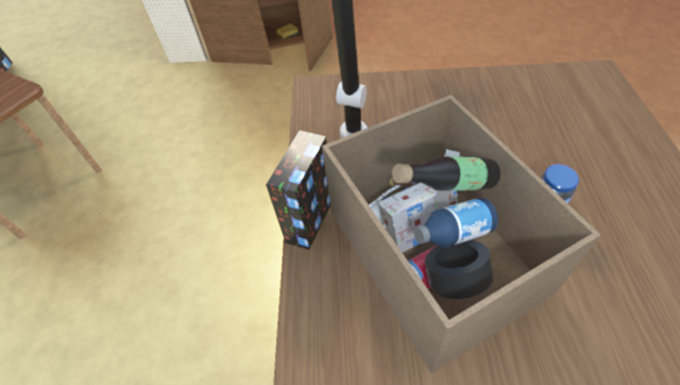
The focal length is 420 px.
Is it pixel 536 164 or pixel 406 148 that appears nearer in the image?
pixel 406 148

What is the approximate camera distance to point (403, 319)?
0.763 m

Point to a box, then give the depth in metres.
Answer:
[301, 189], 0.778 metres

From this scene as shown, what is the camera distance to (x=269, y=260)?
164.9 cm

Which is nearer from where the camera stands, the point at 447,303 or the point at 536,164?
the point at 447,303

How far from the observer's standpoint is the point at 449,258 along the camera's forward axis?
76.7 cm

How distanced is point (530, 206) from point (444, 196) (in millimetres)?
160

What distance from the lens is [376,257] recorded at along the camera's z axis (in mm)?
758

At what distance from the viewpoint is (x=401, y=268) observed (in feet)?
2.123

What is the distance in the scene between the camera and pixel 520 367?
72.8cm

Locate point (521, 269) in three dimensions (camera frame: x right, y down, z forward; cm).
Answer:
(37.6, 16.0, 83.9)

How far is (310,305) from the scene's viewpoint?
0.834 m

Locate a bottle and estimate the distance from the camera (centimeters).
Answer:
(458, 223), 71.4 centimeters

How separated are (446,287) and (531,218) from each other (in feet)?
0.738

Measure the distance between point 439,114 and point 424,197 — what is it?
0.612 feet

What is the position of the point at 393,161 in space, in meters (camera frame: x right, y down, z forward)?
(0.120, -0.069, 0.918)

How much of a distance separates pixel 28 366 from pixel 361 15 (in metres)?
2.415

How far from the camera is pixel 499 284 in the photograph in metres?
0.823
